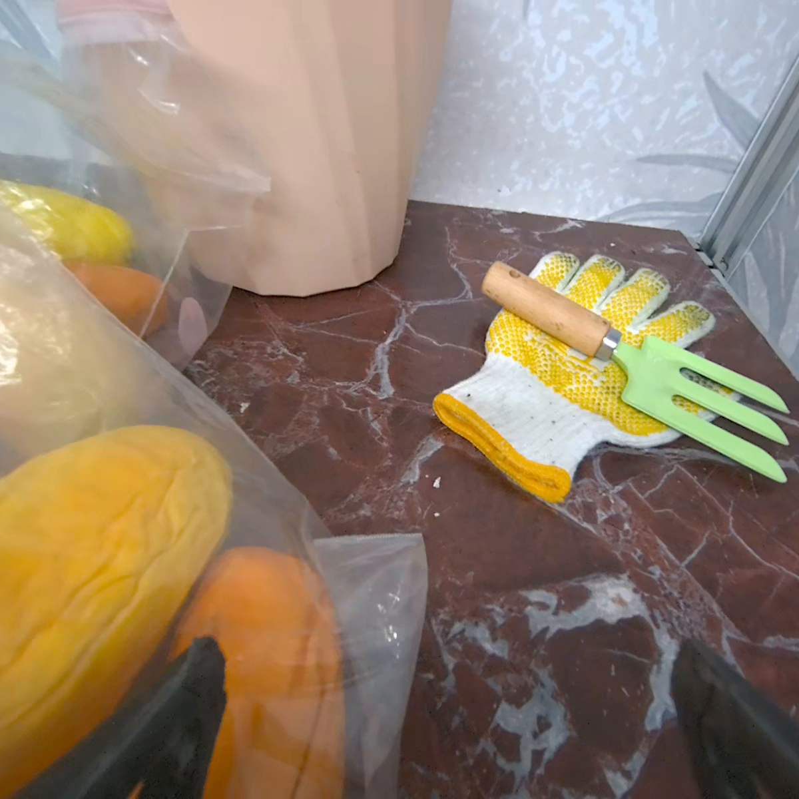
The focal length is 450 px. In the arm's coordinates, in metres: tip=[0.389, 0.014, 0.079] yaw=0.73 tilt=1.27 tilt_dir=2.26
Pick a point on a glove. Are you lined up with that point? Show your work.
Glove: at (544, 407)
Where the gripper would land if it went straight down: (419, 738)
Offset right in the picture: about 0.058 m
Offset up in the picture: about 0.132 m
Picture right, in the arm's axes = (cos(yaw), sin(yaw)) = (cos(0.73), sin(0.73)) = (0.745, 0.667)
Picture up, in the arm's axes = (-sin(yaw), cos(yaw)) = (-0.667, 0.745)
Move = offset right * picture right + offset up * picture up = 0.058 * (0.745, 0.667) + 0.132 * (-0.667, 0.745) = (-0.045, 0.137) m
New position = tip + move = (0.389, 0.014) + (-0.045, 0.137) = (0.344, 0.151) m
Length of the move = sqrt((-0.045)^2 + 0.137^2) = 0.144 m
Lined up (within 0.02 m)? 0.144 >= 0.02, so no
